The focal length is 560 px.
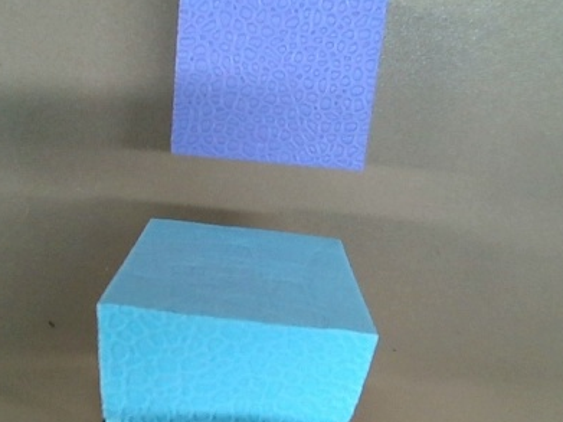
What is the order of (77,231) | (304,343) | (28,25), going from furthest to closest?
(77,231) → (28,25) → (304,343)

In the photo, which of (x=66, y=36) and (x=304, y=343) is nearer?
(x=304, y=343)

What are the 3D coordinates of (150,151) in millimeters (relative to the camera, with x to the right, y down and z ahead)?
(-54, -24, 228)

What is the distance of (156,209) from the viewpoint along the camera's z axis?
0.770 feet

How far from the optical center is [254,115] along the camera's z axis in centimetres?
16.3

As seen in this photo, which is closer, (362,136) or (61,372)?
(362,136)

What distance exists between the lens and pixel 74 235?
0.237m

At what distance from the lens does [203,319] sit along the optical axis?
0.384 feet

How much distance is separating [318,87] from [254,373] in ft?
0.274

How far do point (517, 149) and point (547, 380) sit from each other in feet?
0.374

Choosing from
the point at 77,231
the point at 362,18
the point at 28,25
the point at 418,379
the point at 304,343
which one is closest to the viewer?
the point at 304,343

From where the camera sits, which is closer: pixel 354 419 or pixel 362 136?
pixel 362 136

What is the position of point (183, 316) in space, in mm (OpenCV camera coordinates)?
(-21, 22, 117)

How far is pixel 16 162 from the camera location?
0.746 feet

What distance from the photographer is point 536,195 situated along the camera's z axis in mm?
239

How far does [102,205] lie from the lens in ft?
0.766

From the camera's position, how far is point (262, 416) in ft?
0.415

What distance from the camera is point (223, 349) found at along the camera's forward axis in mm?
120

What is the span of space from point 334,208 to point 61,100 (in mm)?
120

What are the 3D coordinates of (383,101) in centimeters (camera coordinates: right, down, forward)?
(4.1, -4.4, 22.6)

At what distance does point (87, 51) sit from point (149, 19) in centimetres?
2.8

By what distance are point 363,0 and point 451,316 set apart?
0.153 meters

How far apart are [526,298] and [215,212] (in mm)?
145
